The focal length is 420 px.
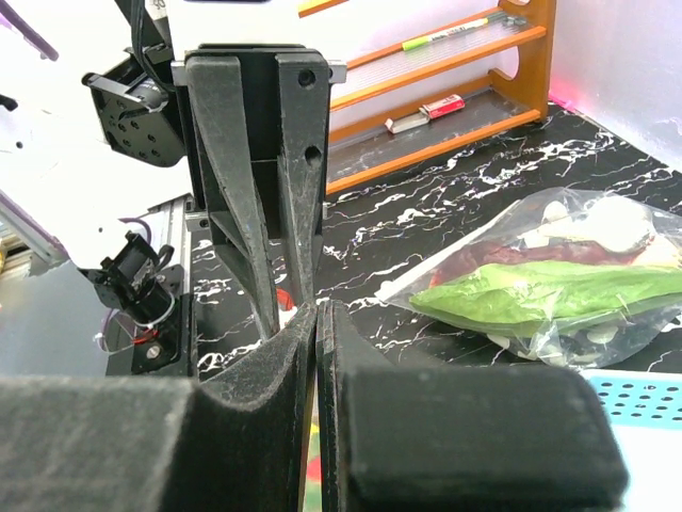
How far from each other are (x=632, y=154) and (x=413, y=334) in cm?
43.5

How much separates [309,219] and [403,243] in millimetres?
433

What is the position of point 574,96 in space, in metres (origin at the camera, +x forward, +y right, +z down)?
(0.726, 0.408, -0.286)

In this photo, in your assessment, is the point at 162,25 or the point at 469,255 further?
the point at 469,255

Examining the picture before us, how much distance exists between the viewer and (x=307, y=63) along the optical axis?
0.582 feet

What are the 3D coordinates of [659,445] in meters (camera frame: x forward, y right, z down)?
(0.031, 0.023, 0.014)

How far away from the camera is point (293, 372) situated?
0.086 metres

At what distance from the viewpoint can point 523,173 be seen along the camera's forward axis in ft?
2.109

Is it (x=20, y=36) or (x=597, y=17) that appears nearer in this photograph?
(x=20, y=36)

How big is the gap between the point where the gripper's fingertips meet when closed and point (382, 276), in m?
0.430

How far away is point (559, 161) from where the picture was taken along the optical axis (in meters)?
0.640

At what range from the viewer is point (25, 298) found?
2.528 ft

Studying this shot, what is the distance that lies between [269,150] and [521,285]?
29.4 cm

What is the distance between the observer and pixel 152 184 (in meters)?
0.828

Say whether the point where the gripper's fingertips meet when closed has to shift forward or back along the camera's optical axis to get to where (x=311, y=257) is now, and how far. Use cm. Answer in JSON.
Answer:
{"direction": "forward", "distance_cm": 3.6}

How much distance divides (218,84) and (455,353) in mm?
388

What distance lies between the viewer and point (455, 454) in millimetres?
34

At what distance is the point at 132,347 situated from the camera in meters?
0.602

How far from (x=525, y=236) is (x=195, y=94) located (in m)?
0.401

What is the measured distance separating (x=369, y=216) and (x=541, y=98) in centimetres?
34.7

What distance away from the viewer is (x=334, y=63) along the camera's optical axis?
195 millimetres

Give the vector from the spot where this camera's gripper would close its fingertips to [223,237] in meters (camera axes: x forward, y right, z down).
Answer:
(0.073, -0.055, -0.029)

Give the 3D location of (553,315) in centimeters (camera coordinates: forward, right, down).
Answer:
(37.8, 19.2, 5.0)

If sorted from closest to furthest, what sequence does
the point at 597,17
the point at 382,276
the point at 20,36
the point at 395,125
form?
1. the point at 20,36
2. the point at 382,276
3. the point at 597,17
4. the point at 395,125

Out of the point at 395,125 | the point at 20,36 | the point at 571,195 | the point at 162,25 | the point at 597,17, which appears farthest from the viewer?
the point at 395,125

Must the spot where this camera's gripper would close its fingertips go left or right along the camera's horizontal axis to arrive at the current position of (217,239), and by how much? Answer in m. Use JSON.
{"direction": "left", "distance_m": 0.058}

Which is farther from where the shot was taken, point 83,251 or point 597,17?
point 597,17
